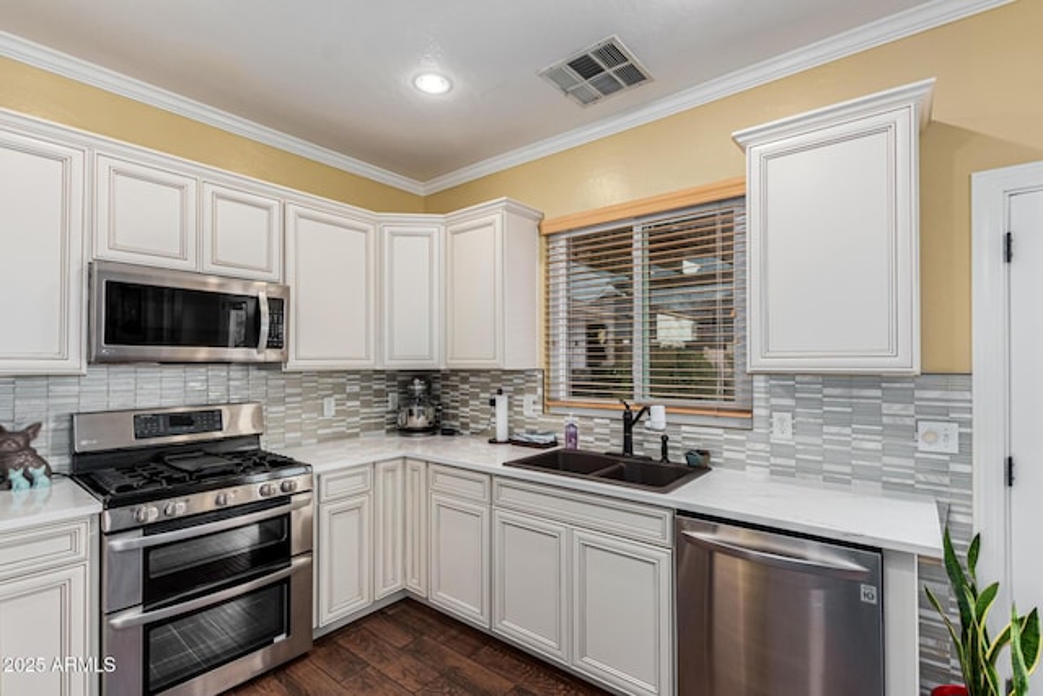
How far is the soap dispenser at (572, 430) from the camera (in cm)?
287.9
